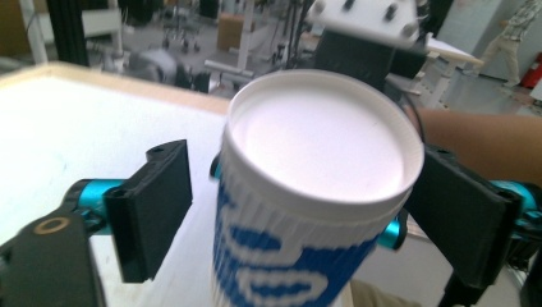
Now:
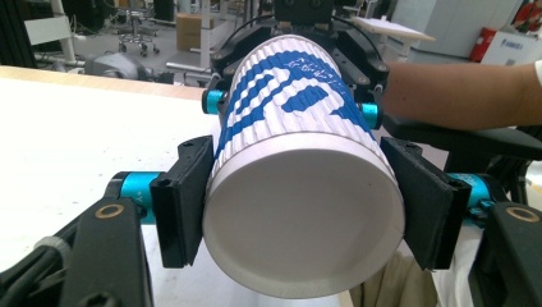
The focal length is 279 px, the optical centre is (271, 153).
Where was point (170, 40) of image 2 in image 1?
[211, 38]
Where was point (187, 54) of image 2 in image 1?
[225, 54]
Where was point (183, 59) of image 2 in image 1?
[221, 58]
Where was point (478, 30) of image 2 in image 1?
[534, 54]
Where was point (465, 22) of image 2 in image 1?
[521, 45]
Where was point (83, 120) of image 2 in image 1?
[120, 129]
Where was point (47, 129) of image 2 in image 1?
[87, 136]
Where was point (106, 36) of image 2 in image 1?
[153, 29]
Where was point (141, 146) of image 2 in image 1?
hidden
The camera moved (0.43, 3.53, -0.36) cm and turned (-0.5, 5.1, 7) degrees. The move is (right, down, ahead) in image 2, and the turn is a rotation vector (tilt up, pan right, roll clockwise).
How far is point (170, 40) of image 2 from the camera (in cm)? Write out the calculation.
In image 1: (211, 38)
Lens distortion: small
With the camera's turn undone = (211, 38) rotated by (0.5, -5.1, -7) degrees = (170, 42)
Disparity in y = 42 - 40 = 2 px, too small to triangulate
Depth by eye ≈ 366.7 cm
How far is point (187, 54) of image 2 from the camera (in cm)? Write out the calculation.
In image 1: (225, 54)
Lens distortion: small
With the camera's turn undone = (225, 54) rotated by (0.5, -5.1, -7) degrees = (187, 57)
Disparity in y = 57 - 54 = 3 px, too small to triangulate
Depth by eye ≈ 314.2 cm
